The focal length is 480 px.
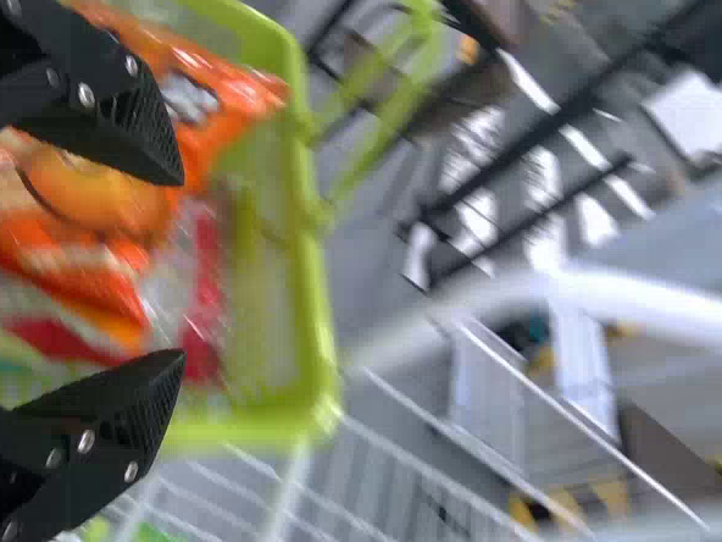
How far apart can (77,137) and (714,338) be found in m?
0.244

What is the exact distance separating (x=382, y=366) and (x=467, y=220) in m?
2.397

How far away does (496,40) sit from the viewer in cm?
101.5

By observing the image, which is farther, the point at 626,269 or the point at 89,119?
the point at 626,269

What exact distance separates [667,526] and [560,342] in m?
1.323

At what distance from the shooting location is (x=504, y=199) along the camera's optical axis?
9.867ft

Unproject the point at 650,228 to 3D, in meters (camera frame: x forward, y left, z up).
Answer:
(1.907, -1.155, 0.169)

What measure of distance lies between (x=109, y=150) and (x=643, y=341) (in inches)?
75.99

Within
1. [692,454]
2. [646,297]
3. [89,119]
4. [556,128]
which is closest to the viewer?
[89,119]

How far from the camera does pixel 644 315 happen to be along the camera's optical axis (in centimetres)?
19.8

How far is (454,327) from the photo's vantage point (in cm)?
23.1

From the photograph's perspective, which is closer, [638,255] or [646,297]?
[646,297]

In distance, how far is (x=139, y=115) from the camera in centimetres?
13.6

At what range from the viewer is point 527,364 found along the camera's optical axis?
2045 mm

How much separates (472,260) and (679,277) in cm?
76.6

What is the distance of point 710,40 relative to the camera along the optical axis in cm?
132.2

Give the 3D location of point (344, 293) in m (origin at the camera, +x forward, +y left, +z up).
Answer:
(1.725, 0.059, -0.080)

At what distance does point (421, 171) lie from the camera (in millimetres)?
2494

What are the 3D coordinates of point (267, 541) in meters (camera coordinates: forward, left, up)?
(0.239, 0.047, -0.135)

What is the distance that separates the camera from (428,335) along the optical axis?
0.784ft

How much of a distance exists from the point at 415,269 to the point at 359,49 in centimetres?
90.4

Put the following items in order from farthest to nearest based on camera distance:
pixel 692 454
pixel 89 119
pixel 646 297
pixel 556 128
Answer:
1. pixel 556 128
2. pixel 692 454
3. pixel 646 297
4. pixel 89 119

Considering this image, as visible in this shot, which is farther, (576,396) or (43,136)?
(576,396)
